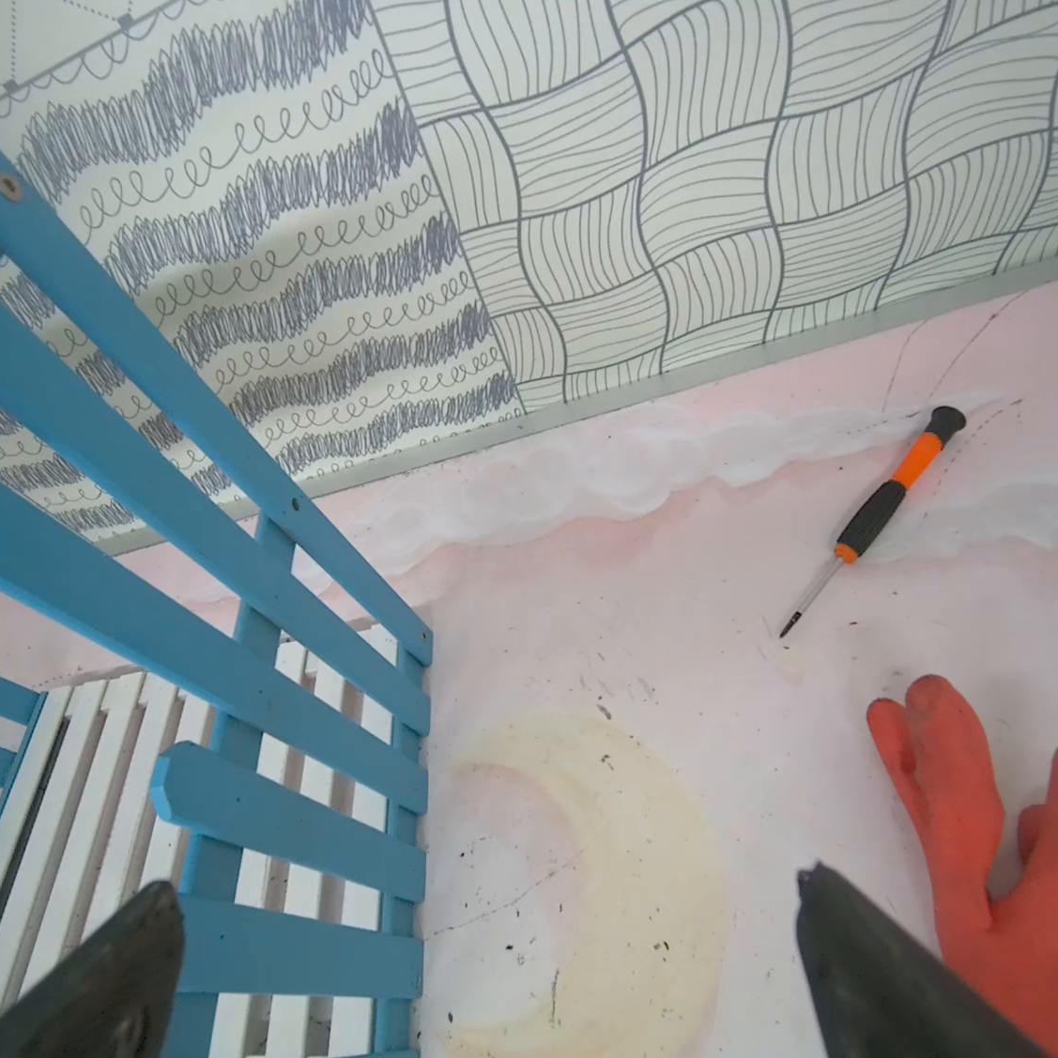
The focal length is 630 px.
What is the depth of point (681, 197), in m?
0.347
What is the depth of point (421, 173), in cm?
33.2
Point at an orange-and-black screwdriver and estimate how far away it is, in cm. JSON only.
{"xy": [868, 522], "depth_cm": 31.0}
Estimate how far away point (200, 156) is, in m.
0.322
